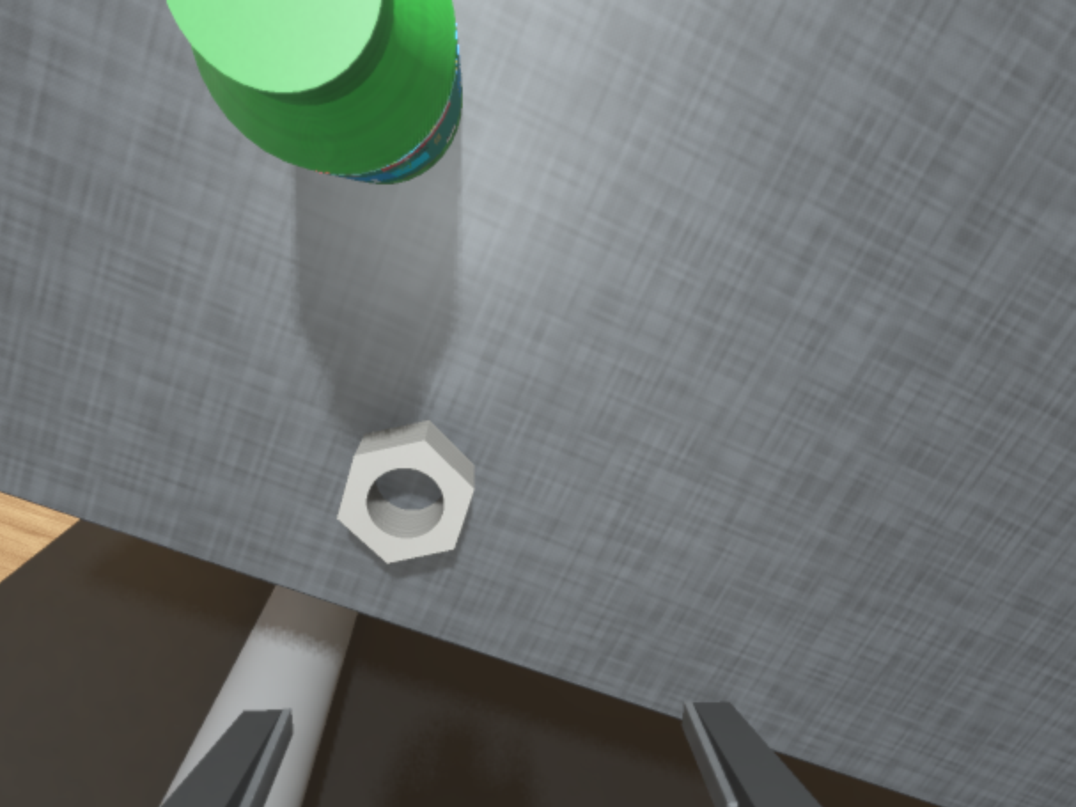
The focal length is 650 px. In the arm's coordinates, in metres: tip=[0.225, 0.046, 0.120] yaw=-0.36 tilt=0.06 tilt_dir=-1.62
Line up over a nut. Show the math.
Nut: pixel (401, 524)
Where the gripper would land: (482, 476)
Error right in the image ≈ -0.027 m
Error up in the image ≈ -0.012 m
Image right, in the arm's axes = (cos(yaw), sin(yaw)) = (cos(-0.36), sin(-0.36)) = (0.936, -0.352)
Image up, in the arm's axes = (-sin(yaw), cos(yaw)) = (0.352, 0.936)
Move = error right × image right + error up × image up = -0.027 × (0.936, -0.352) + (-0.012) × (0.352, 0.936) = (-0.029, -0.002) m
Goal = tip + move = (0.225, 0.046) + (-0.029, -0.002) = (0.196, 0.044) m
Length of the move = √((-0.029)² + (-0.002)²) = 0.029 m
Lined up before moving (within 0.02 m)? 0.029 ≥ 0.02, so no
